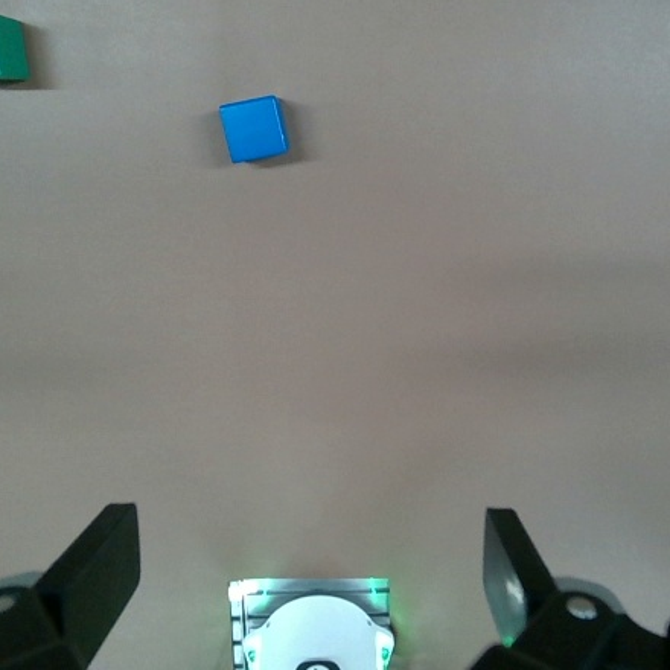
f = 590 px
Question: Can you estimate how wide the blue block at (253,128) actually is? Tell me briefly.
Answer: The real width of the blue block at (253,128) is roughly 56 mm.

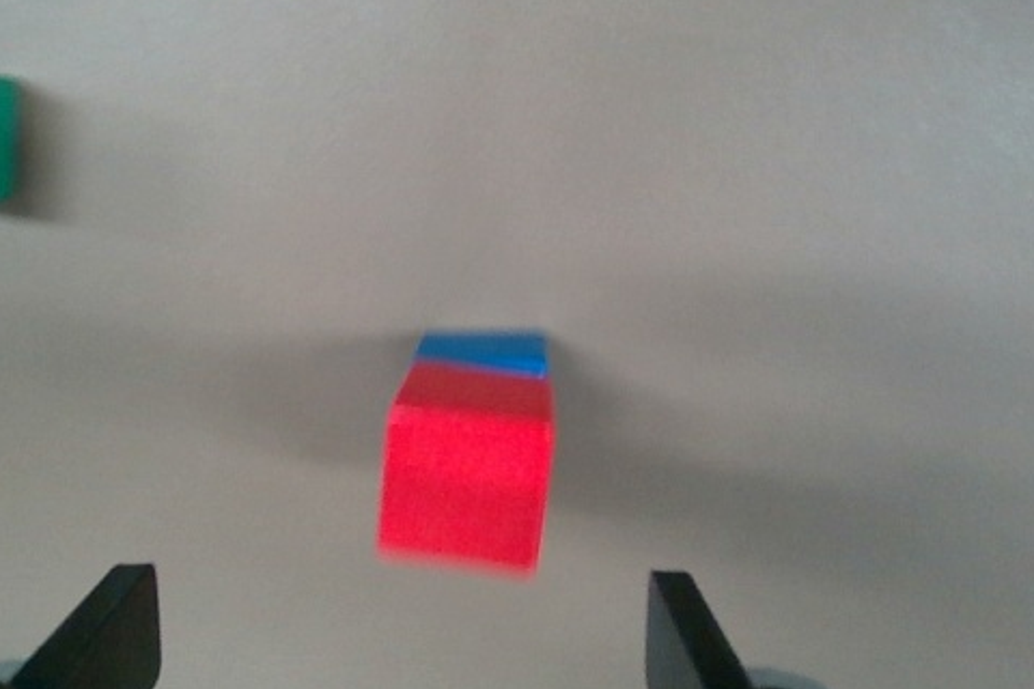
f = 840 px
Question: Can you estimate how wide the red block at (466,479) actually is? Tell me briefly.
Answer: The real width of the red block at (466,479) is roughly 50 mm.

